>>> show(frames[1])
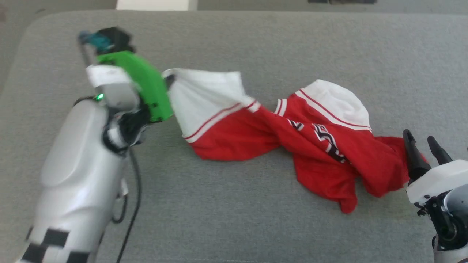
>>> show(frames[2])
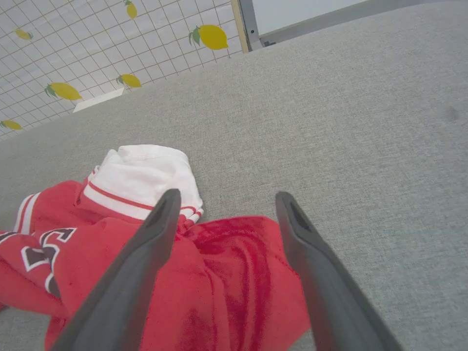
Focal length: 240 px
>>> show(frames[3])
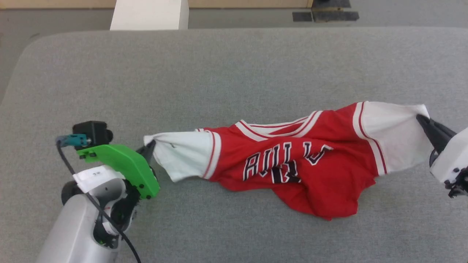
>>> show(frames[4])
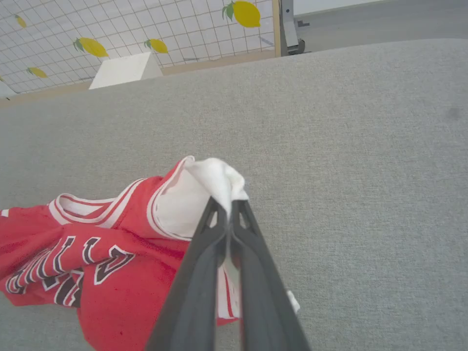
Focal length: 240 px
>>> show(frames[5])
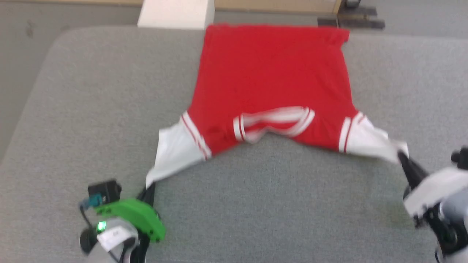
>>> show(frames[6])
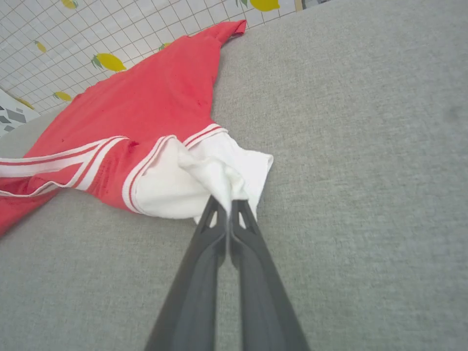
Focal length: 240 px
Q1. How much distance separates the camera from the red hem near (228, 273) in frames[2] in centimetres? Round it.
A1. 16cm.

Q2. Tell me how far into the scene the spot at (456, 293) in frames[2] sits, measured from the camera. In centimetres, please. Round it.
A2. Approximately 14cm.

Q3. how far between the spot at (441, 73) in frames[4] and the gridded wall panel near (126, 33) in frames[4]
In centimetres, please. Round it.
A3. Around 91cm.

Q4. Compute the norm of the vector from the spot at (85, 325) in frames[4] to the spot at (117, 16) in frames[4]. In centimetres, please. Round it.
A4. That's roughly 92cm.

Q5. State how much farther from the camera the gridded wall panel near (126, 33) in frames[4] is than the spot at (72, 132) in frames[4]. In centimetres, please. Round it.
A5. Close to 44cm.

